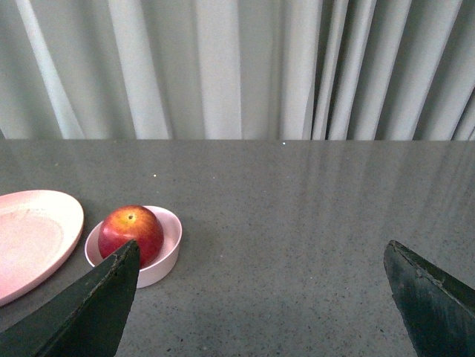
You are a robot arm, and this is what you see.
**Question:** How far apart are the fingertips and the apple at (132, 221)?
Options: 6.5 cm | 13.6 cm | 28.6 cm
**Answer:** 28.6 cm

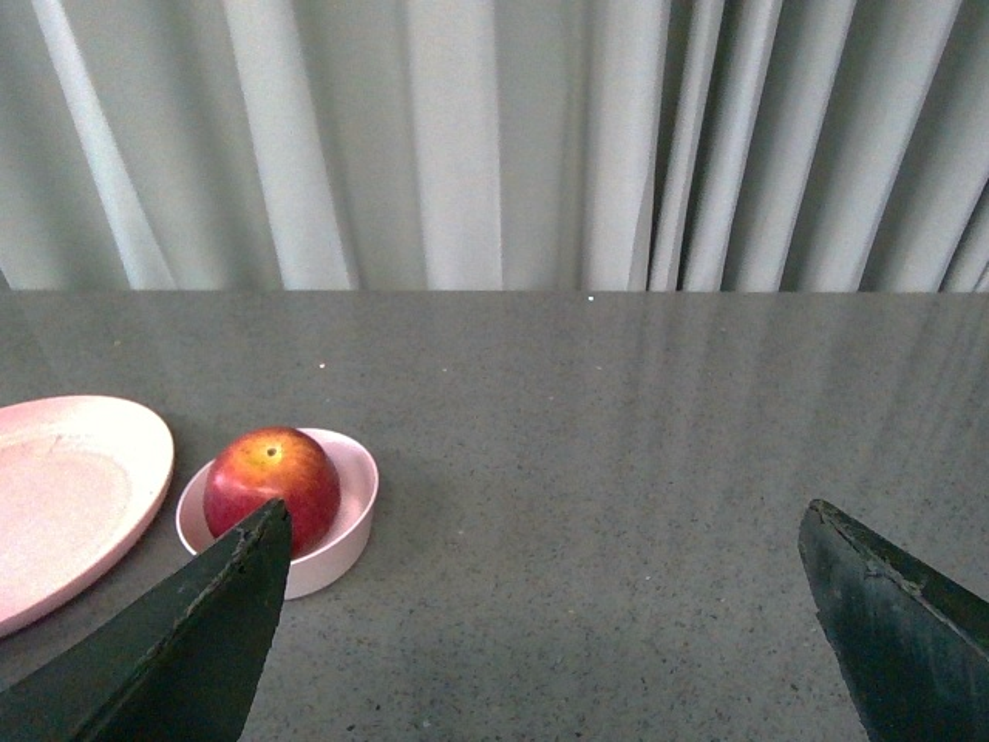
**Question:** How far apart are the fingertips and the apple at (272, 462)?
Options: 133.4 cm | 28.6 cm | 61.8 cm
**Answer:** 28.6 cm

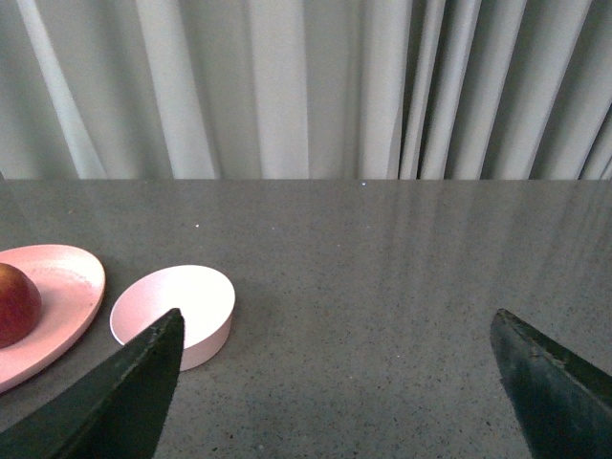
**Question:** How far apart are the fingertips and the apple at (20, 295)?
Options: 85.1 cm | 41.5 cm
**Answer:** 41.5 cm

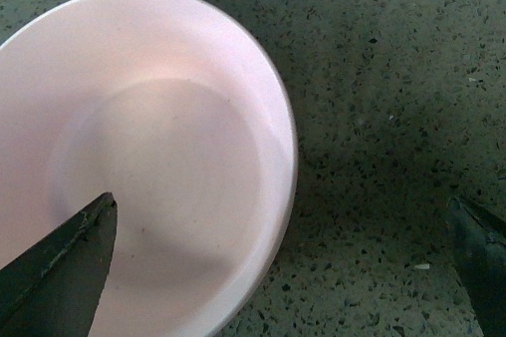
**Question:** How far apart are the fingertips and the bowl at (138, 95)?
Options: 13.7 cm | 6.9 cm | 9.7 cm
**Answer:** 9.7 cm

